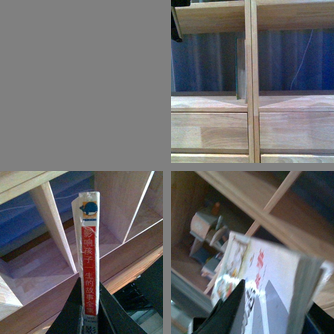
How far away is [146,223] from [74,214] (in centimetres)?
93.1

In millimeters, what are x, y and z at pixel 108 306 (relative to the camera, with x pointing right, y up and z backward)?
(14, -28, -71)

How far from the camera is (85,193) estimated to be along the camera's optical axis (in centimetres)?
6.4

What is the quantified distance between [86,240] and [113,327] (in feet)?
0.14

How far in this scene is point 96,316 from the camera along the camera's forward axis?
71 millimetres

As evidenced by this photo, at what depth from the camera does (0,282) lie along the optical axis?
1.992ft

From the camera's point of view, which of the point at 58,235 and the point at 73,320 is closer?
the point at 73,320

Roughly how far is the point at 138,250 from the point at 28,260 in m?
0.75

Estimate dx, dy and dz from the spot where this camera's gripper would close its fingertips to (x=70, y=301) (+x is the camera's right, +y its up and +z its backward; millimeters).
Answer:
(-10, -4, 29)

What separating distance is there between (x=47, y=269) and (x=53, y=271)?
0.119 ft

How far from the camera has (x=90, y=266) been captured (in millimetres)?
69

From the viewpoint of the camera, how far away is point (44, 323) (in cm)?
79.3

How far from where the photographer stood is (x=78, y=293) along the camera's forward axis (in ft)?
0.26

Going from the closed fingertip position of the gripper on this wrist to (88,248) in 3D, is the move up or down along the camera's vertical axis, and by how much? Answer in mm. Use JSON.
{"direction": "up", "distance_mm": 25}

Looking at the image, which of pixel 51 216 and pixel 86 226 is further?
pixel 51 216

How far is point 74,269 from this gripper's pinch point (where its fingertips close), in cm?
65.1

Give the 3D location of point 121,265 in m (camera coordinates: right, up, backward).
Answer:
(0.275, -0.088, -0.940)

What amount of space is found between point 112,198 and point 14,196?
55.7 cm

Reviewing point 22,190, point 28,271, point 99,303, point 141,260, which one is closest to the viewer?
point 99,303

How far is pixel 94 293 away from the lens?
0.230 ft

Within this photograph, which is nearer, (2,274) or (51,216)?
(51,216)

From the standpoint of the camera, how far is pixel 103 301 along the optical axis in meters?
0.08

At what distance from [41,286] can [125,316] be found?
29.41 inches

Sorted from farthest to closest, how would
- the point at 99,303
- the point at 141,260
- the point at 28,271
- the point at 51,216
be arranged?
the point at 141,260 → the point at 28,271 → the point at 51,216 → the point at 99,303

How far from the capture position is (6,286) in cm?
63.3

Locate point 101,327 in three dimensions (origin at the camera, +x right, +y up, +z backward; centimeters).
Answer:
(1.2, -4.5, -8.0)

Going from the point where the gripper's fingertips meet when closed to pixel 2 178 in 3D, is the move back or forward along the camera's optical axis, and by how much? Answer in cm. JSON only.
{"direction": "forward", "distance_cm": 10.7}
